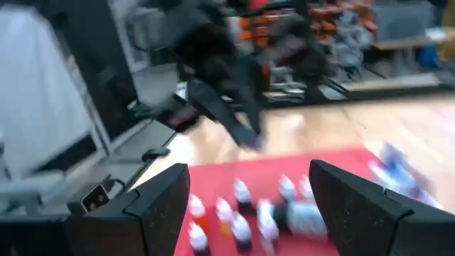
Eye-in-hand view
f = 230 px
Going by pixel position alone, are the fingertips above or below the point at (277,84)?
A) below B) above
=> A
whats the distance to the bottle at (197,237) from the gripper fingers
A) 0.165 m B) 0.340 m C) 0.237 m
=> A
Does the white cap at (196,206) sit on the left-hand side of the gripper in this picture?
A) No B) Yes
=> B
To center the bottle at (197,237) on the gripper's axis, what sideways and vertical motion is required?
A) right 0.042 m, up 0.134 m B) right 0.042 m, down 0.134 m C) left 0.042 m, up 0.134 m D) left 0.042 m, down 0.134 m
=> D
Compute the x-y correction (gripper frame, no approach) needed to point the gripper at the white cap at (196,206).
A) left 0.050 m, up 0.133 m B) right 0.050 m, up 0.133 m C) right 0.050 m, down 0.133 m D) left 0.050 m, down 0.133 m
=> D
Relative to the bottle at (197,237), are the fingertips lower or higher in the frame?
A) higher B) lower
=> A
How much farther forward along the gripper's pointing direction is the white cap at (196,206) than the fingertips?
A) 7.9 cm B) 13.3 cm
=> B
